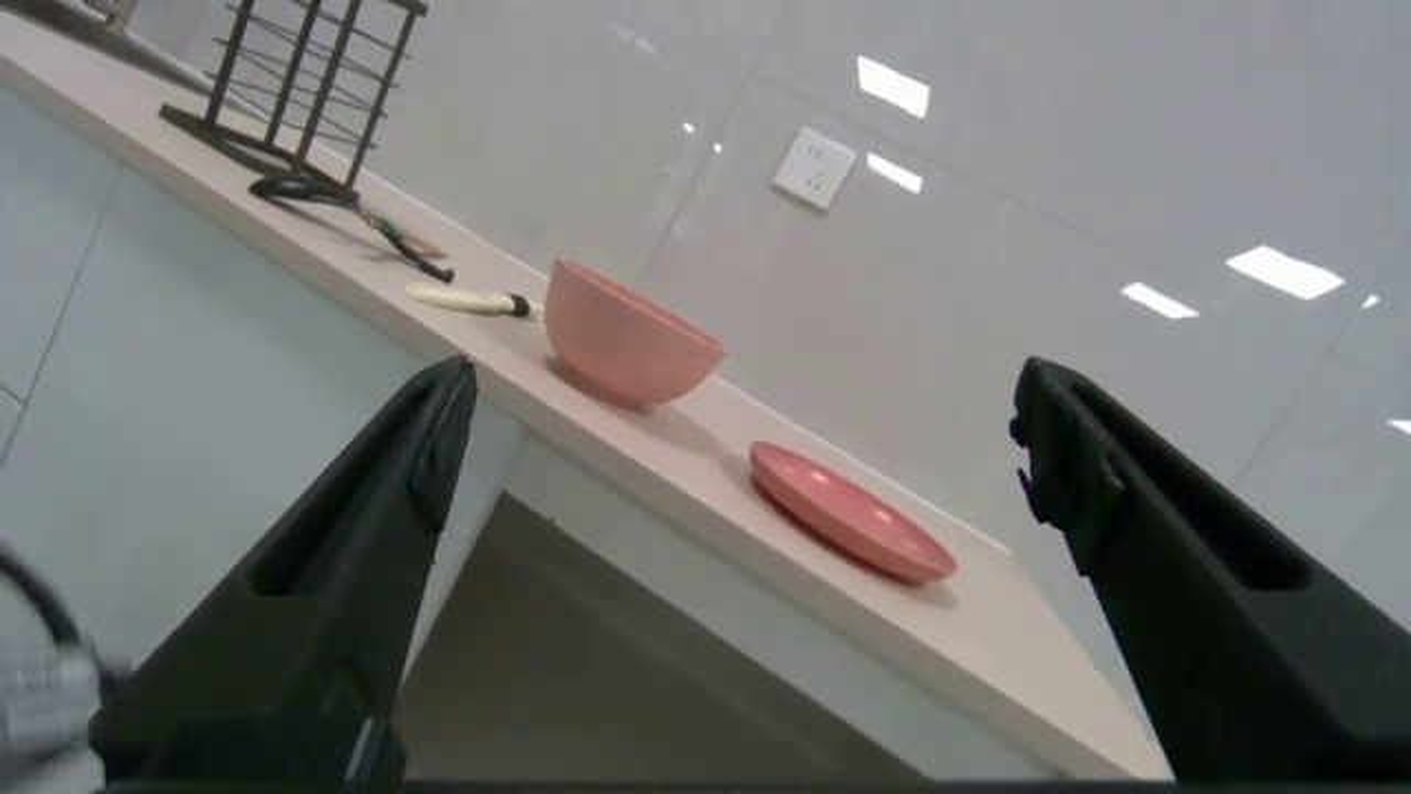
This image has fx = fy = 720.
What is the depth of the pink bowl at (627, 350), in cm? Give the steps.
Real span ≈ 12.2 cm
Opposite edges: (545, 304), (693, 387)
Apparent span = √((693 − 545)² + (387 − 304)²) = 170 px
Depth = focal length × real span / apparent span = 720 × 12.2 / 170 = 51.7 cm
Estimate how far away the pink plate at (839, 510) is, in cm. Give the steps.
Real span ≈ 14.7 cm
Opposite edges: (751, 455), (945, 577)
Apparent span = √((945 − 751)² + (577 − 455)²) = 229 px
Depth = focal length × real span / apparent span = 720 × 14.7 / 229 = 46.2 cm
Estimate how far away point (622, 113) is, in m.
1.033
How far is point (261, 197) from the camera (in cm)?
55.0
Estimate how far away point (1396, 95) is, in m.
0.755
